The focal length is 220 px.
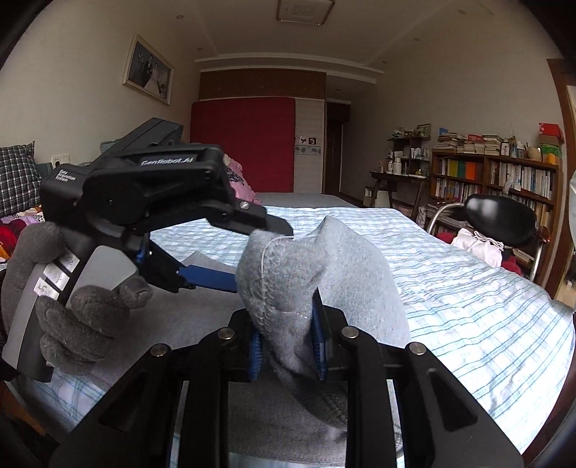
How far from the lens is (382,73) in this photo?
3.066 metres

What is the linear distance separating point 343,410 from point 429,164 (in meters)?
3.067

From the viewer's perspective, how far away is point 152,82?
5.505 feet

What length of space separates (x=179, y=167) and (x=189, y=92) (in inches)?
152.95

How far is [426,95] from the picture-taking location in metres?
2.126

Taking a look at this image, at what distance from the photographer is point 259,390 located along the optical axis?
139 mm

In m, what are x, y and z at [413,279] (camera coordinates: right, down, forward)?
(0.233, 0.080, 0.347)

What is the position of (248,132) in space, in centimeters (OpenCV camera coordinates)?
(-60.9, -168.4, 333.1)

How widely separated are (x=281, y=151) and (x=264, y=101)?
93.1 cm

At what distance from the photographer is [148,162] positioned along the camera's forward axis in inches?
3.54

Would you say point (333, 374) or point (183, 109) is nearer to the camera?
point (333, 374)

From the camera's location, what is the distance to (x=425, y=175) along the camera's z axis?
2.281m

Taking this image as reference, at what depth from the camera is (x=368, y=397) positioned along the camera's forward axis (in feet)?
0.152

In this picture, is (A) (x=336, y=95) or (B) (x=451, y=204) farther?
(A) (x=336, y=95)

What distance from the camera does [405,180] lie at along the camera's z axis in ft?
8.253

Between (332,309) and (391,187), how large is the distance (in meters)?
3.732

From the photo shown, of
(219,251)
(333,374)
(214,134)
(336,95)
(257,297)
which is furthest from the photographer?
(336,95)

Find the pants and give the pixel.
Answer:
[317, 266]
